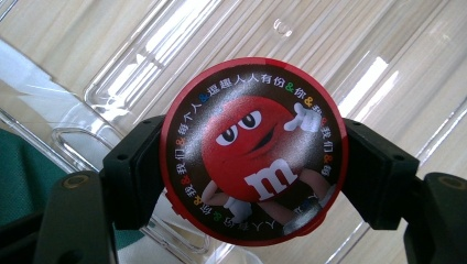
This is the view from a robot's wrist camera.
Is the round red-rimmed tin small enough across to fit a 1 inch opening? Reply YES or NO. NO
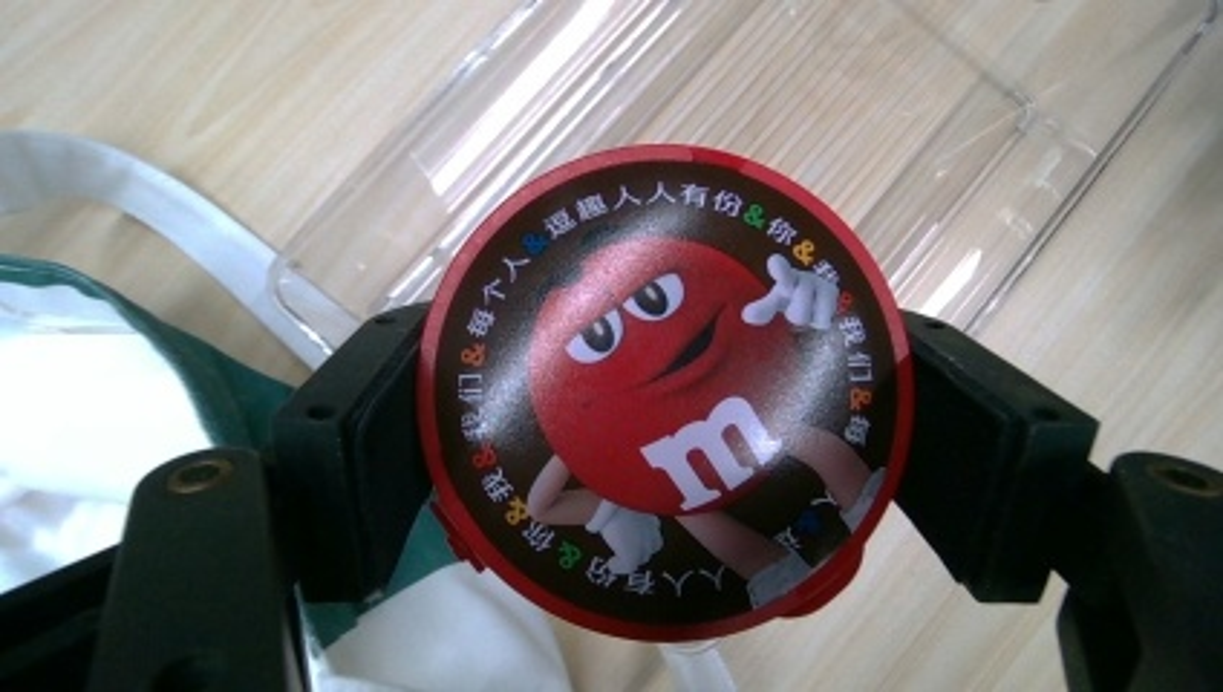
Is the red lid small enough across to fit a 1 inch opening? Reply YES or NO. NO
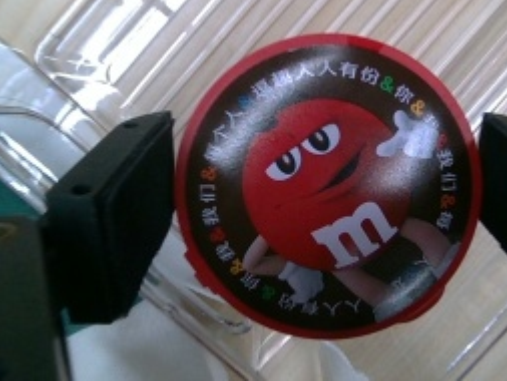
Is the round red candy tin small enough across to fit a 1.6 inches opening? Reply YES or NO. NO
